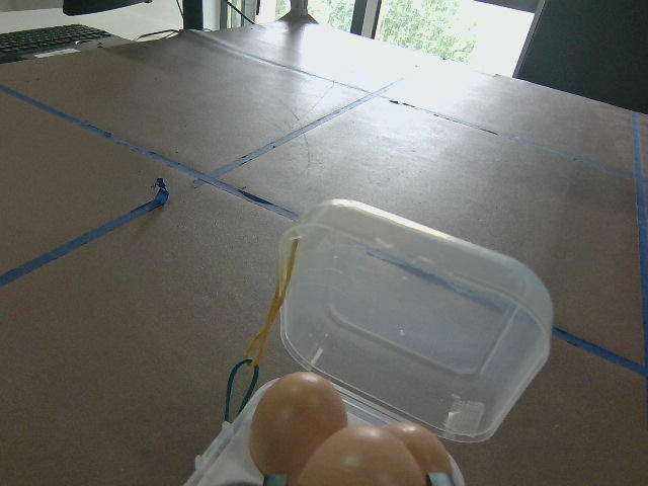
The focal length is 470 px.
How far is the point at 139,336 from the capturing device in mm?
287

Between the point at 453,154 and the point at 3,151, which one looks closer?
the point at 3,151

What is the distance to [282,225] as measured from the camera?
412mm

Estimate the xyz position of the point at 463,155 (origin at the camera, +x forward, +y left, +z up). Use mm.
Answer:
(606, -178, 116)

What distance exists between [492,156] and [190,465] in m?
0.533

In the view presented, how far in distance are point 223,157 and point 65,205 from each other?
0.550 ft

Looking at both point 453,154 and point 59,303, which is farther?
point 453,154

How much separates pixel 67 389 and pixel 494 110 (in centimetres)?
75.4

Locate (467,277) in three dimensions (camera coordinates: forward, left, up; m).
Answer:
(0.154, -0.047, -0.011)

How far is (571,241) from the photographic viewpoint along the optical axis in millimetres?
463

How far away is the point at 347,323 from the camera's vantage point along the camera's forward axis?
0.232 m

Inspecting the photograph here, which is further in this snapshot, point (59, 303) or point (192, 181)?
point (192, 181)

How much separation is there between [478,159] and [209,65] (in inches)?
18.07

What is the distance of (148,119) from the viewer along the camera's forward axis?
55.6 cm

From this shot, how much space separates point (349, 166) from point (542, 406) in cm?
32.4

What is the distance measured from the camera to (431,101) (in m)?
0.785

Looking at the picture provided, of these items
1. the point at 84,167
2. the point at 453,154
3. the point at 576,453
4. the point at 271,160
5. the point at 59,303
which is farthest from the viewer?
the point at 453,154

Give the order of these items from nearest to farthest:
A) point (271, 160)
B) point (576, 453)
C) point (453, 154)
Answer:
point (576, 453)
point (271, 160)
point (453, 154)

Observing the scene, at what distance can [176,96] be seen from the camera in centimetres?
63.2

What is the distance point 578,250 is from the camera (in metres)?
0.450

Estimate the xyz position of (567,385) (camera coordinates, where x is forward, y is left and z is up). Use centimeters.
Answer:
(30.6, -15.8, -9.1)

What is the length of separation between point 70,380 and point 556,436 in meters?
0.275

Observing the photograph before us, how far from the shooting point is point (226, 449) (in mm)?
198
